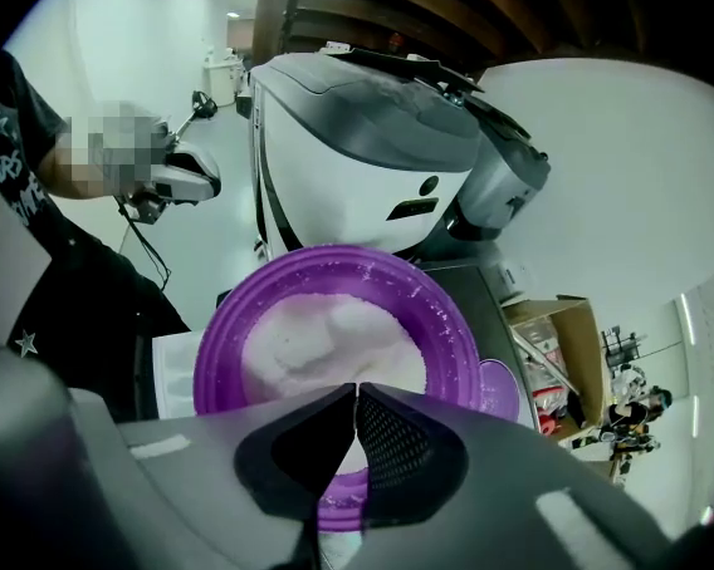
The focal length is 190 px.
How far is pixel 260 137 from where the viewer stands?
364 millimetres

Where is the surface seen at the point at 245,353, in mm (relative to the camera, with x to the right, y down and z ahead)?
(-78, 47, 118)

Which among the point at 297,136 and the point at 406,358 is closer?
the point at 406,358

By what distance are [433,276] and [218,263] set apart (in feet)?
4.280

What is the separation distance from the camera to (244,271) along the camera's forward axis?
1120mm

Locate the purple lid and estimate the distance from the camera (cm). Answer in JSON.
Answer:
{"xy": [502, 391], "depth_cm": 26.9}

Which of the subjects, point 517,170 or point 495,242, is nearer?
point 517,170

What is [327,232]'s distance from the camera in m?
0.407

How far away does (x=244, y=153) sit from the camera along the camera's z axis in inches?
64.62

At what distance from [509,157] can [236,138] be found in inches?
99.26

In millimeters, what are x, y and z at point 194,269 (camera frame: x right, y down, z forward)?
(-1072, -113, 1039)

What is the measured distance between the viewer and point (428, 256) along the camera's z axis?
889mm

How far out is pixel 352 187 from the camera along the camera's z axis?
0.313m

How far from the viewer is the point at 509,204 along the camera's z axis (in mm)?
687

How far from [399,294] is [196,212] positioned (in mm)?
1794

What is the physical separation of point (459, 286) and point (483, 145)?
63.8 centimetres

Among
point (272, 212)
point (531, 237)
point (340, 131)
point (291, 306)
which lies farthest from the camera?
point (531, 237)

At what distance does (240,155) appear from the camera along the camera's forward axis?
1622 millimetres
